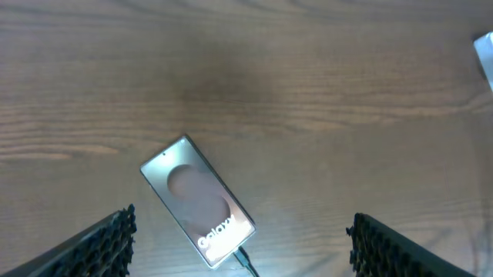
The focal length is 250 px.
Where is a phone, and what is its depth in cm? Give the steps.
Location: (212, 218)
Opposite edges: (162, 151), (235, 249)
Span in pixels = sqrt((235 - 162)**2 + (249 - 151)**2) = 122 px
Actual span ~ 16.4 cm
Depth = focal length * actual span / span in pixels = 250 * 16.4 / 122 = 33.6 cm
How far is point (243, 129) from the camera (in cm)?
37.5
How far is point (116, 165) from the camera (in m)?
0.337
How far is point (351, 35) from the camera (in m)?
0.446
